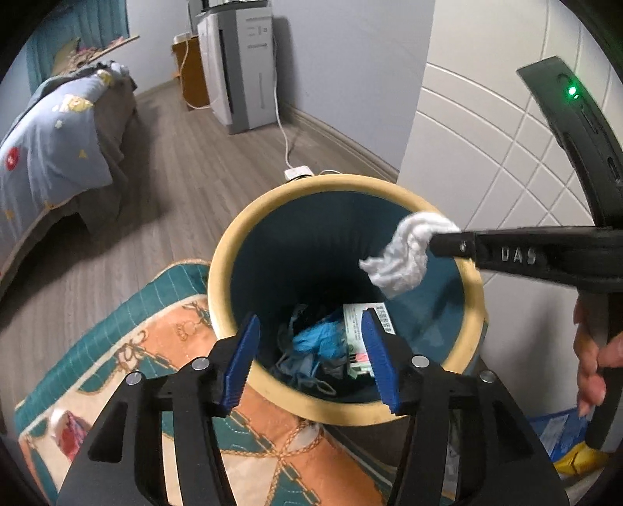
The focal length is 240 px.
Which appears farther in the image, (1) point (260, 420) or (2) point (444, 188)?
(2) point (444, 188)

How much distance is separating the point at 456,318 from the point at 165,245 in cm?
65.1

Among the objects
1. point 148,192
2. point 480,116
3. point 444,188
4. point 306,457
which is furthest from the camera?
point 148,192

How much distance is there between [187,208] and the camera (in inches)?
25.12

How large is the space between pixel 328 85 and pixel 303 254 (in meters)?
0.67

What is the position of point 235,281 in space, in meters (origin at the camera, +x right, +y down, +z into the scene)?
(-0.072, 0.023, 0.218)

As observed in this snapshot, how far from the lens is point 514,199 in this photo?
231 mm

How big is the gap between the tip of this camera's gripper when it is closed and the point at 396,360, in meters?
0.06

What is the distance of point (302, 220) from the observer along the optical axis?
292mm

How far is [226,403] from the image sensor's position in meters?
0.06

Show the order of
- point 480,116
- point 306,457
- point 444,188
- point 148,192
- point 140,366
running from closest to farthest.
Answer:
point 306,457 < point 140,366 < point 480,116 < point 444,188 < point 148,192

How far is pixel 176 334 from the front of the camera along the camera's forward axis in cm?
18.5

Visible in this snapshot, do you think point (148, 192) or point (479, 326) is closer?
point (479, 326)

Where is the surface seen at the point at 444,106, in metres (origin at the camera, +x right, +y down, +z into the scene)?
(0.198, -0.224, 0.264)

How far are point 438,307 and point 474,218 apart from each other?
0.17 metres

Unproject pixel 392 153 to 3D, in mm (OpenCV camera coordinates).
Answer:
(225, -289, 599)

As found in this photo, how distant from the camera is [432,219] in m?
0.17

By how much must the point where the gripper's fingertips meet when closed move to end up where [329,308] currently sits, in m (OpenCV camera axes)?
(0.030, 0.054, 0.273)

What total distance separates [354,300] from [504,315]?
279 millimetres

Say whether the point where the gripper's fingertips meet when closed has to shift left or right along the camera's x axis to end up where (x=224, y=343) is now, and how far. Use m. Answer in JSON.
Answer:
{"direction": "left", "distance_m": 0.036}

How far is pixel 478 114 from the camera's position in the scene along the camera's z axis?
0.22 metres

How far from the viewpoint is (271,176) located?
0.72m

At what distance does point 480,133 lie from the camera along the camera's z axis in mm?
236

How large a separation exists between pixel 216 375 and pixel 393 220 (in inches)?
10.76

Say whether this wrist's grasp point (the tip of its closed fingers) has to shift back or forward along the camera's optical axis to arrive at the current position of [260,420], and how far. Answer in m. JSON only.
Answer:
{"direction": "forward", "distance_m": 0.020}

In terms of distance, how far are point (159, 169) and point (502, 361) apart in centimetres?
122.8

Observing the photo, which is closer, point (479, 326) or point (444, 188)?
point (479, 326)
